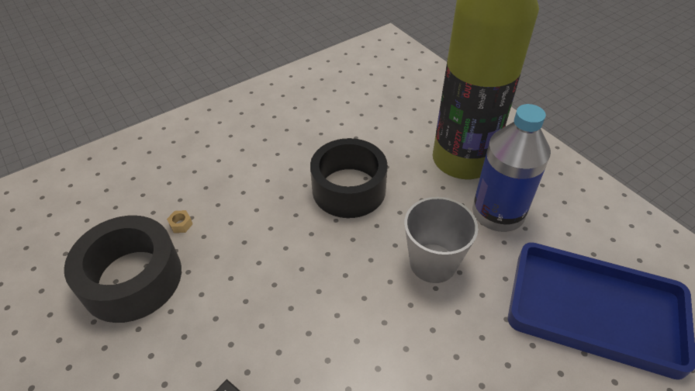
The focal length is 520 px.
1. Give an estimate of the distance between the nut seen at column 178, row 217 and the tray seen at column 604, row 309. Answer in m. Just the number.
0.518
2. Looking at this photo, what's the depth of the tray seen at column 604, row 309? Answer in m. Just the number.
0.575
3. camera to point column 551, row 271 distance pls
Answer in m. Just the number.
0.609
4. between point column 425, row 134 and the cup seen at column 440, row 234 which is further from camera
point column 425, row 134
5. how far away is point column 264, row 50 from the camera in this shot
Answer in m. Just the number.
2.046
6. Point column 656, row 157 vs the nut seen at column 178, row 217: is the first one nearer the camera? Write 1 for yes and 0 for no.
0
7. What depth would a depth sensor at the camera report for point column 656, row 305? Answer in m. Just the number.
0.578
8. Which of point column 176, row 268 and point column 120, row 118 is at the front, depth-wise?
point column 176, row 268
